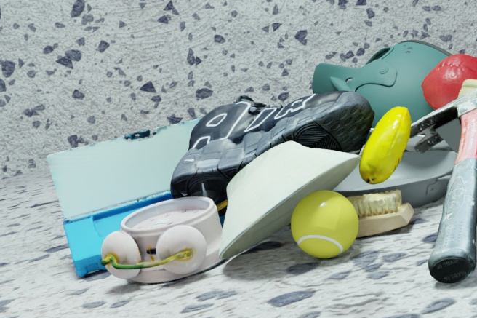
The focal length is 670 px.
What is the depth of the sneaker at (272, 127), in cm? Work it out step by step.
Edges: (170, 180), (370, 104)
Physical span parallel to the image plane ≈ 25.5 cm
Apparent span = √((370 − 170)² + (180 − 104)²) = 214 px
Depth = focal length × physical span ÷ apparent span = 670 × 25.5 ÷ 214 = 79.8 cm
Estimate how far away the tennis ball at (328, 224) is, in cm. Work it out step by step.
Edges: (290, 224), (358, 224)
Physical span parallel to the image plane ≈ 6.6 cm
Apparent span = 358 − 290 = 68 px
Depth = focal length × physical span ÷ apparent span = 670 × 6.6 ÷ 68 = 65.0 cm
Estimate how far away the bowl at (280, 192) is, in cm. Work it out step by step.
Edges: (221, 259), (354, 153)
Physical span parallel to the image plane ≈ 17.5 cm
Apparent span = √((354 − 221)² + (259 − 153)²) = 170 px
Depth = focal length × physical span ÷ apparent span = 670 × 17.5 ÷ 170 = 69.0 cm
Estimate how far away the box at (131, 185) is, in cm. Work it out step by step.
Edges: (46, 158), (199, 119)
Physical span parallel to the image plane ≈ 20.0 cm
Apparent span = √((199 − 46)² + (158 − 119)²) = 158 px
Depth = focal length × physical span ÷ apparent span = 670 × 20.0 ÷ 158 = 84.8 cm
